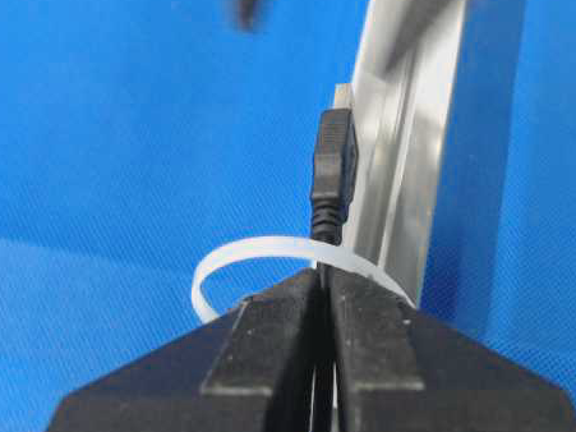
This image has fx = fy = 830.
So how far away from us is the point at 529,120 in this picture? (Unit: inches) The camera is 10.6 in from the point at 529,120.
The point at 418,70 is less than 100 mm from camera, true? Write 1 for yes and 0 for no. 0
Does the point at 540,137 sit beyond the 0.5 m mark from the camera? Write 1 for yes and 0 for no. 0
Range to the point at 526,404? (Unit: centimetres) Estimated at 8.2 cm.
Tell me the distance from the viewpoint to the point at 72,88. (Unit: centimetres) 27.5 cm, roughly.
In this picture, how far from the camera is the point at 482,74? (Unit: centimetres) It's about 27.9 cm away.
